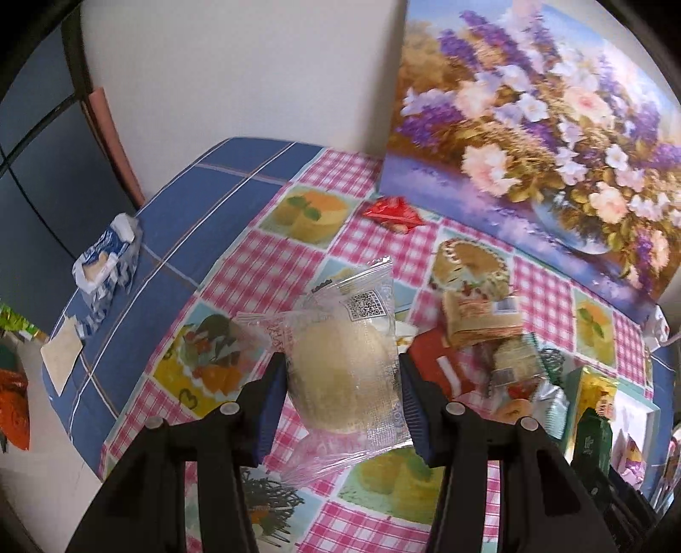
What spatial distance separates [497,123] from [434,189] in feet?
0.463

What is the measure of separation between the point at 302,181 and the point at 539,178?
1.223 feet

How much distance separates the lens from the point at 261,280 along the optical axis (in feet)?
1.018

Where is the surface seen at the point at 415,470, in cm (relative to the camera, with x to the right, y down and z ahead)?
(7.1, 16.7, 19.6)

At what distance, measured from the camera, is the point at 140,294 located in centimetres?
30.5

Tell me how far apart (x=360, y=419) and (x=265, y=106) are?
0.609 m

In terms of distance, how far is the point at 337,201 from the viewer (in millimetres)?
382

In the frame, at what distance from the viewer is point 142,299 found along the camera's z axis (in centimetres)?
30.0

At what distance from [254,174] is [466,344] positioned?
445 mm

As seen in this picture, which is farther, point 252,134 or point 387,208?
point 252,134

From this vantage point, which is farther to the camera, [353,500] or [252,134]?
[252,134]

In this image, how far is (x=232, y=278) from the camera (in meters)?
0.313

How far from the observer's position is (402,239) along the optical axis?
339mm

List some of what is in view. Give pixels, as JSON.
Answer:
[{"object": "clear-wrapped pale bun", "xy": [344, 374]}]

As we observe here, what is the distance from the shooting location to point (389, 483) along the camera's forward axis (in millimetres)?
191

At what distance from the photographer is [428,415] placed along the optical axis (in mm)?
76

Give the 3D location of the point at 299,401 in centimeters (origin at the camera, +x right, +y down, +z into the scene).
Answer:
(-1.8, 5.0, 11.1)

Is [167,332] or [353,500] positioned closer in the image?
[353,500]
